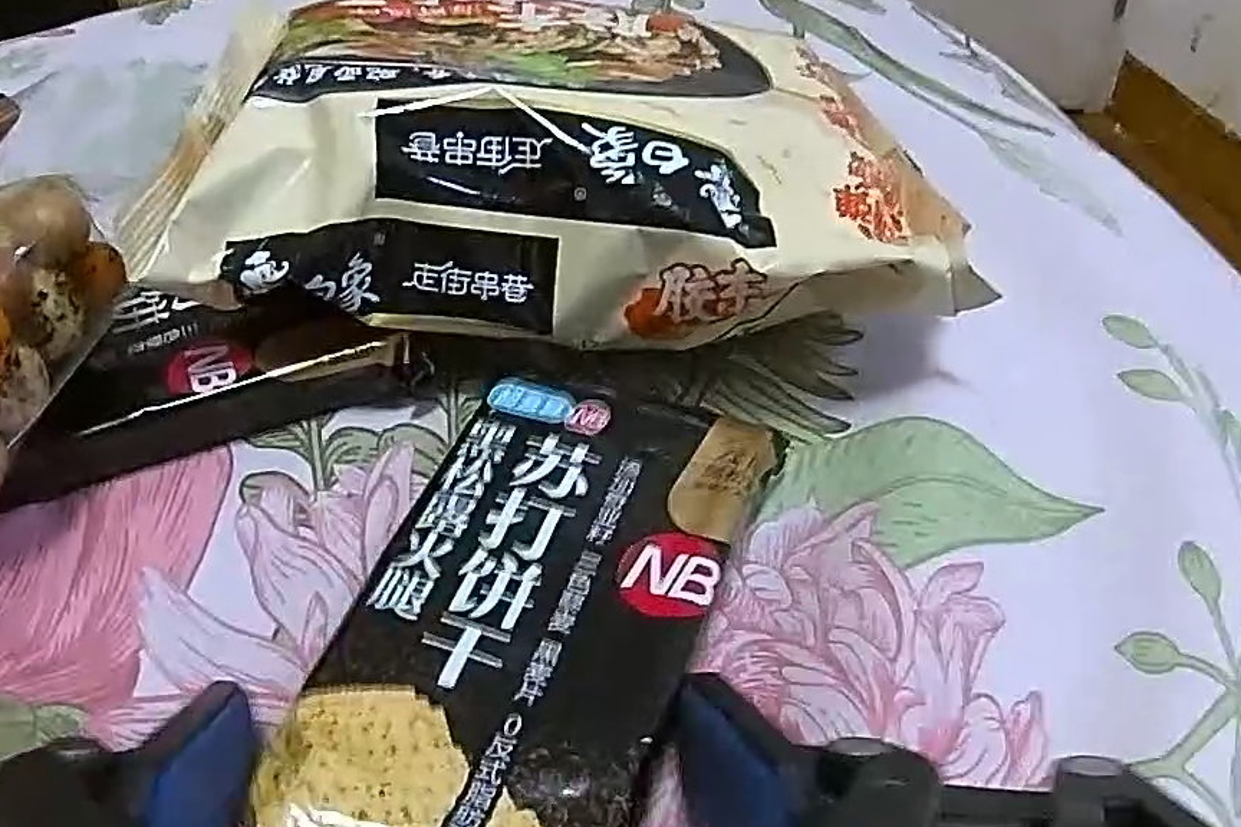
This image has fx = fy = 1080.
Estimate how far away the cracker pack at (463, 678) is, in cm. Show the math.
Actual span: about 4.6 cm
Endpoints: (337, 633), (660, 750)
Apparent span = sqrt((660 - 337)^2 + (750 - 633)^2) = 344 px
Distance from the camera = focal length * actual span / apparent span = 1080 * 4.6 / 344 = 14.4 cm
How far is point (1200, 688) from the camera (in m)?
0.15
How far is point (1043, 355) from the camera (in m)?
0.22
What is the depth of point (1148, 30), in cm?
129.9
